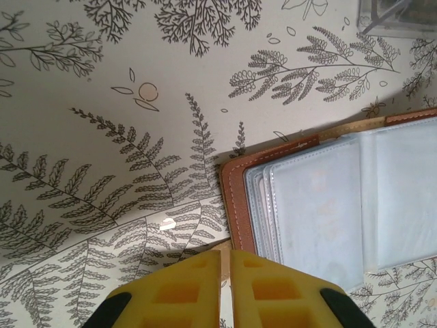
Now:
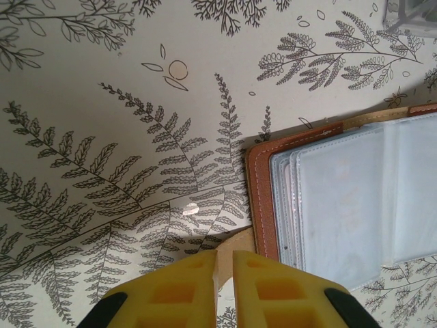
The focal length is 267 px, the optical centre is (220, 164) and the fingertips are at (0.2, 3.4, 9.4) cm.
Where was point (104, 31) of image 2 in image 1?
[72, 59]
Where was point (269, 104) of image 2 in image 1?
[242, 120]
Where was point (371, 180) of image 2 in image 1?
[349, 190]
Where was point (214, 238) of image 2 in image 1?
[193, 251]
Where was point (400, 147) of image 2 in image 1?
[378, 157]
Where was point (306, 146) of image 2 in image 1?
[280, 159]
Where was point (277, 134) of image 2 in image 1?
[252, 148]
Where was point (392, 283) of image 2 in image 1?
[381, 289]
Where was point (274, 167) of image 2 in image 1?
[249, 181]
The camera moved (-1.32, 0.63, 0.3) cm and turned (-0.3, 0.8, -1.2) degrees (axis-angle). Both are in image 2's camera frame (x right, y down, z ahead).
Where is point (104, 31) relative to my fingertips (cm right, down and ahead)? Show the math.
Same point in image 1: (72, 59)
Lens distortion: small
Without the rotation = (72, 59) rotated by (0.3, -0.8, 1.2) degrees = (69, 53)
Shift in x = 69 - 104 = -35 px
Pixels from centre = 69 - 220 = -151 px
Depth = (focal length * move right - pixels from centre * move ahead) / shift = (267 * (-1.32) - (-151) * 0.3) / (-35) = (-352.44 - (-45.3)) / (-35) = -307.14 / (-35) = 8.8 cm
Right of the camera = (x - centre x) * depth / focal length = (104 - 220) * 8.8 / 267 = -3.8 cm
Down from the camera = (y - centre y) * depth / focal length = (31 - 164) * 8.8 / 267 = -4.4 cm
Offset = (right, down, depth) - fingertips = (-3.8, -4.4, 8.8) - (0.2, 3.4, 9.4) = (-4.0, -7.8, -0.6) cm
If I closed now, would that point be between the fingertips? no
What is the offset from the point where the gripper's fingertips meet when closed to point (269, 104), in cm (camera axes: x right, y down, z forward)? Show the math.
Same point in image 1: (242, 120)
Lens distortion: small
Without the rotation = (242, 120) rotated by (0.3, -0.8, 1.2) degrees = (239, 119)
Shift in x = 239 - 269 = -30 px
Pixels from centre = 239 - 220 = 19 px
Depth = (focal length * move right - pixels from centre * move ahead) / shift = (267 * (-1.32) - 19 * 0.3) / (-30) = (-352.44 - 5.7) / (-30) = -358.14 / (-30) = 11.9 cm
Right of the camera = (x - centre x) * depth / focal length = (269 - 220) * 11.9 / 267 = 2.2 cm
Down from the camera = (y - centre y) * depth / focal length = (104 - 164) * 11.9 / 267 = -2.7 cm
Offset = (right, down, depth) - fingertips = (2.2, -2.7, 11.9) - (0.2, 3.4, 9.4) = (2.0, -6.1, 2.5) cm
If I closed now, would that point be between the fingertips? no
